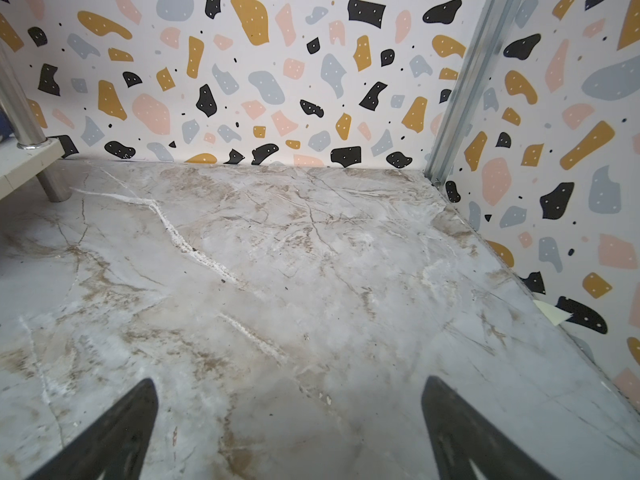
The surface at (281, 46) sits 390 millimetres from the camera.
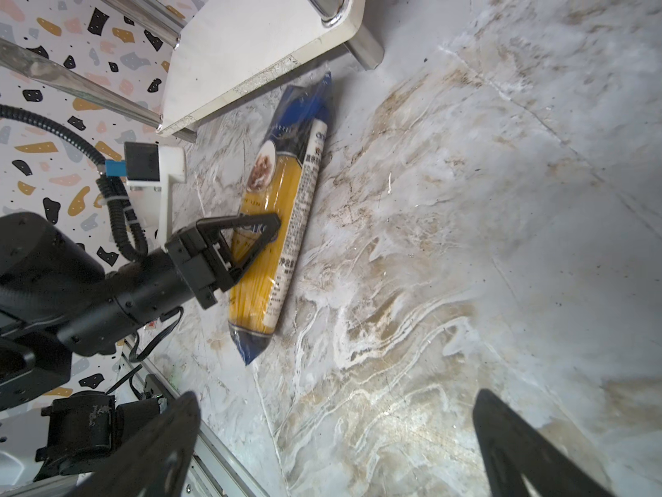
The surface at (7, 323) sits 205 millimetres from the camera.
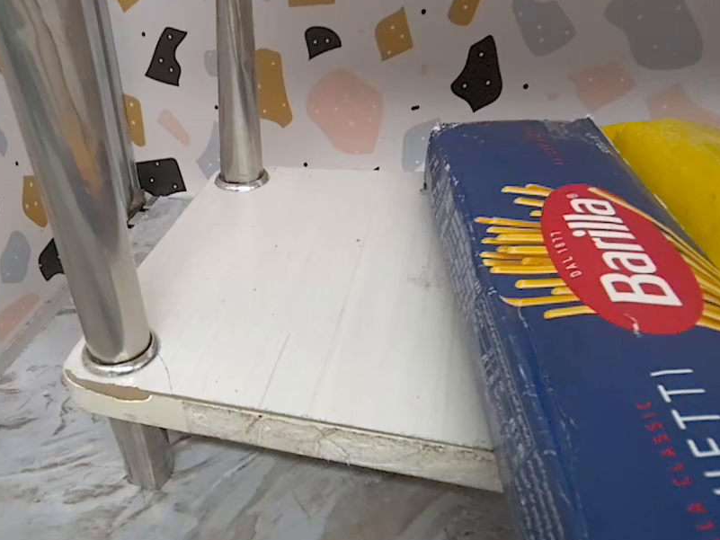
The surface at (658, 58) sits 457 millimetres from the camera.
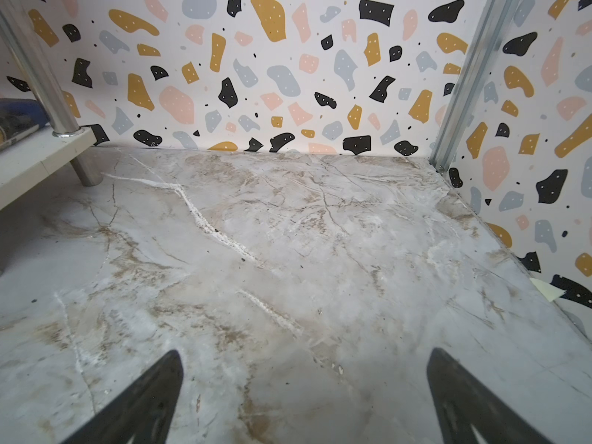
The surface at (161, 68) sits 417 millimetres from the camera.
